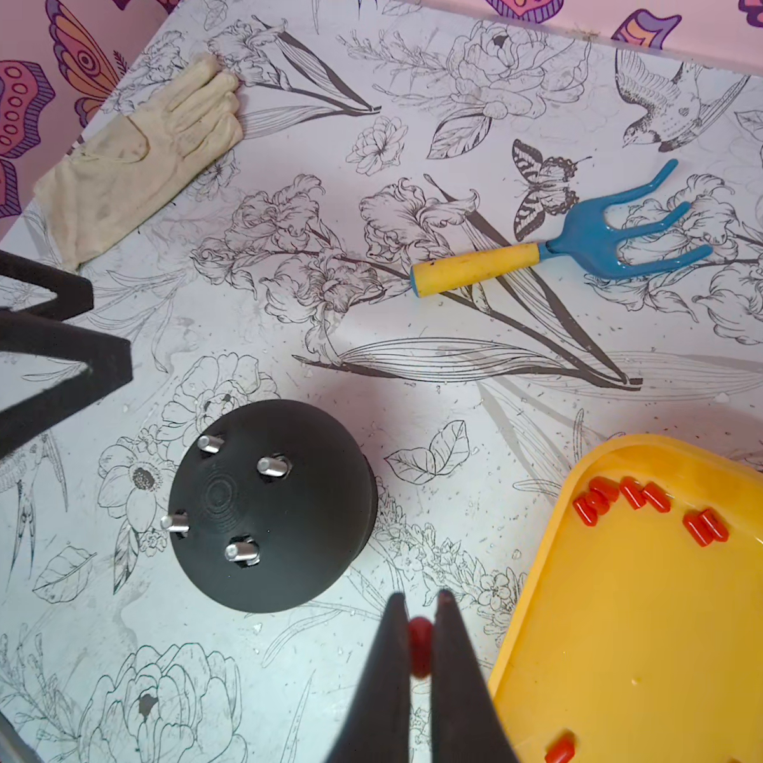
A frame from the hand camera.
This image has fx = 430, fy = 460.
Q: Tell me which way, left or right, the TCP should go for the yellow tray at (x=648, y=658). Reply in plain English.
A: Right, no doubt.
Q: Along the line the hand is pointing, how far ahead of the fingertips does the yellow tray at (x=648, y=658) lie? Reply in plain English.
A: 10 cm in the pointing direction.
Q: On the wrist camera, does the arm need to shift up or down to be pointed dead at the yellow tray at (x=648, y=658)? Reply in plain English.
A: It has to go down to point at the yellow tray at (x=648, y=658).
